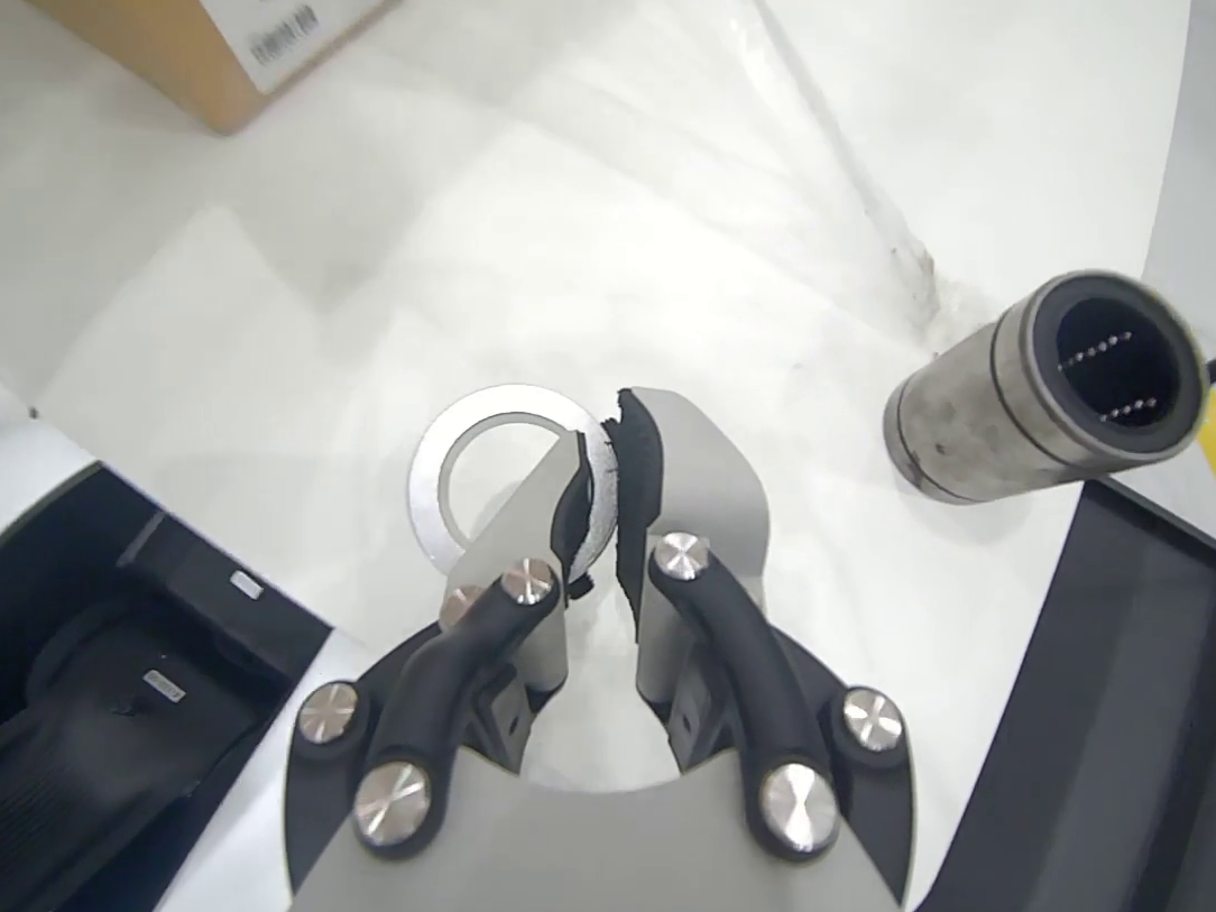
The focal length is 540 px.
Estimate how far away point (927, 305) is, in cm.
20.3
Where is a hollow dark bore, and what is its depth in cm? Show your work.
Position in the image: (1124, 371)
Edges: (1065, 311), (1169, 412)
Size in the image = √((1169 − 1065)² + (412 − 311)²) = 145 px
True size ≈ 3.6 cm
Depth = focal length × true size / size in the image = 540 × 3.6 / 145 = 13.4 cm
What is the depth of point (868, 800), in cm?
6.2
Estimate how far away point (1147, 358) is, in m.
0.129
